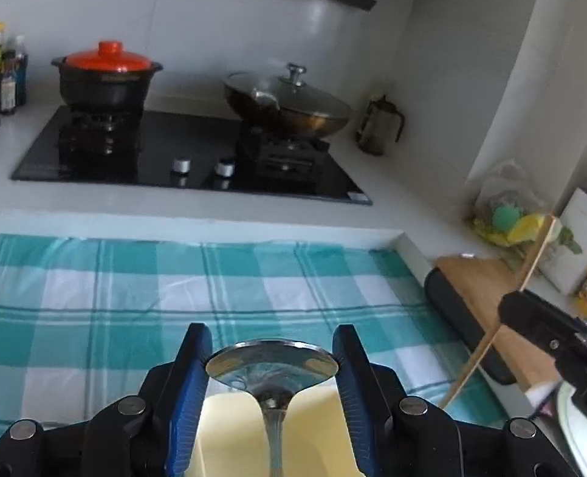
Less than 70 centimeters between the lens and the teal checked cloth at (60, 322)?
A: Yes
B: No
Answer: A
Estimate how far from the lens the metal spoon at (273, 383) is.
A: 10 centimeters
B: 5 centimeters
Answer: A
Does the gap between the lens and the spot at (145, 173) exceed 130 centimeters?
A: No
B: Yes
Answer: A
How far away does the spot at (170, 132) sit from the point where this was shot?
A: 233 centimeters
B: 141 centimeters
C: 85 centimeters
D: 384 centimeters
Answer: C
